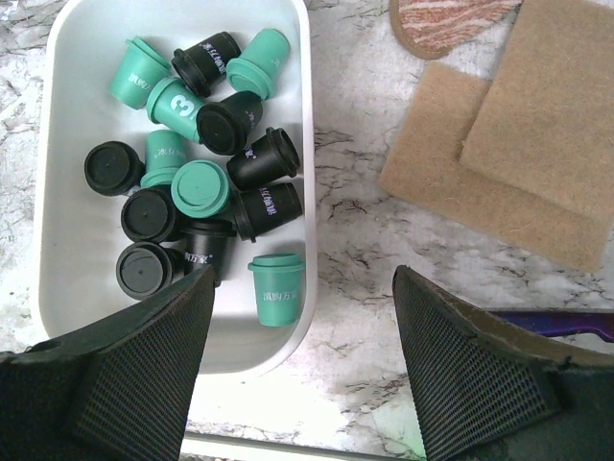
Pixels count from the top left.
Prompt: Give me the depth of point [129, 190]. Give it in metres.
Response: Roughly 0.245 m

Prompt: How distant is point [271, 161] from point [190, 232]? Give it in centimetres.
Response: Roughly 6.8 cm

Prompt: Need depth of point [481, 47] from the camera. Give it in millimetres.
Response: Roughly 271 mm

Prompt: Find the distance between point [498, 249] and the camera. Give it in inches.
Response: Roughly 10.0 in

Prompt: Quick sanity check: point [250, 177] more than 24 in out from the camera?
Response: No

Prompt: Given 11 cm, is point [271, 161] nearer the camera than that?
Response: No

